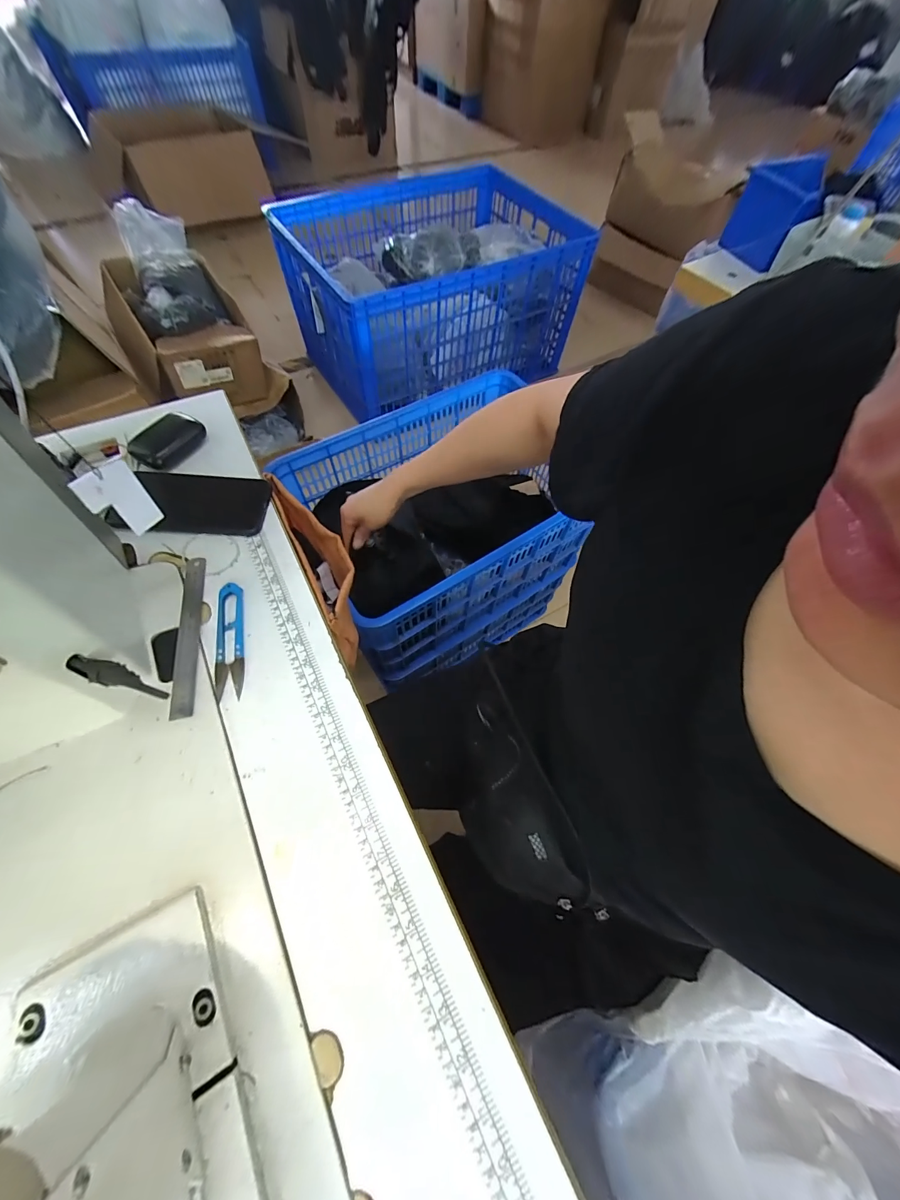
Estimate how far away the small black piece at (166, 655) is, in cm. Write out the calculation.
Endpoints: (167, 629), (163, 683)
Physical size ≈ 5.0 cm
Size in pixels = √((167 − 163)² + (683 − 629)²) = 54 px
Focal length ≈ 380 px
Distance from the camera = focal length × physical size ÷ size in pixels = 380 × 5.0 ÷ 54 = 35.2 cm
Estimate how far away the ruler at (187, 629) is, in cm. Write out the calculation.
Endpoints: (196, 558), (180, 719)
Physical size ≈ 15.7 cm
Size in pixels = √((196 − 180)² + (719 − 558)²) = 162 px
Distance from the camera = focal length × physical size ÷ size in pixels = 380 × 15.7 ÷ 162 = 36.8 cm
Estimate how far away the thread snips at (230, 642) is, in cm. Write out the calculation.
Endpoints: (236, 584), (236, 698)
Physical size ≈ 10.9 cm
Size in pixels = 698 − 584 = 114 px
Distance from the camera = focal length × physical size ÷ size in pixels = 380 × 10.9 ÷ 114 = 36.3 cm
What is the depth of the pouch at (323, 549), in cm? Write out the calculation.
Endpoints: (270, 474), (354, 667)
Physical size ≈ 27.2 cm
Size in pixels = √((354 − 270)² + (667 − 474)²) = 210 px
Distance from the camera = focal length × physical size ÷ size in pixels = 380 × 27.2 ÷ 210 = 49.2 cm
